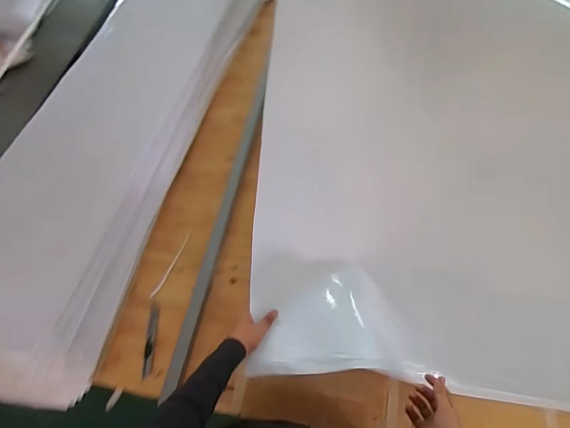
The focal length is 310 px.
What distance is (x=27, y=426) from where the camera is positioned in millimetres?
1029

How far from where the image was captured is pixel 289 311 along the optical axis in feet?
2.233

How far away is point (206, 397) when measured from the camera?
0.479 m

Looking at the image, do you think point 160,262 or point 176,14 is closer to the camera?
point 160,262

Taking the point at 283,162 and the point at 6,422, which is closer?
the point at 283,162

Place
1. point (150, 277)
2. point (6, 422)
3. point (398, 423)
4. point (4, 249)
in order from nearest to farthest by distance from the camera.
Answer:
point (398, 423)
point (150, 277)
point (4, 249)
point (6, 422)

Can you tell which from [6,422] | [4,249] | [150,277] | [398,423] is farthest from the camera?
[6,422]

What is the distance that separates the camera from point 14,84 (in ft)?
2.916

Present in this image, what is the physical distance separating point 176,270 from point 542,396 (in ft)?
2.917

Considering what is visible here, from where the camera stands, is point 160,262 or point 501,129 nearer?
point 160,262

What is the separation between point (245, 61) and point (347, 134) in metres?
0.537

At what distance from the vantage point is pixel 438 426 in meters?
0.498

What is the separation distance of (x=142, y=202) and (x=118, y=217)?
0.234 ft

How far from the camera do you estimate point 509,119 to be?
3.412 ft

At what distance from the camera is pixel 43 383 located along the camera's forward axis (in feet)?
1.937

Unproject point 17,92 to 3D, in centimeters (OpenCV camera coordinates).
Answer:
(-77.6, -35.2, 90.0)

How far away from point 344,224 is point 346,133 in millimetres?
215

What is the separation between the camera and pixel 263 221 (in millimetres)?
704

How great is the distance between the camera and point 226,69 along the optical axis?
1013 mm

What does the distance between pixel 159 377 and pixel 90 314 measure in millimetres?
201

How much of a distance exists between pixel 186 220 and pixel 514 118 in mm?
1095

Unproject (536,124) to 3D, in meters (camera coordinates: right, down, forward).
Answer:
(0.831, -0.294, 1.027)

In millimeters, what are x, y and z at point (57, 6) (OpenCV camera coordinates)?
(-747, -680, 1020)
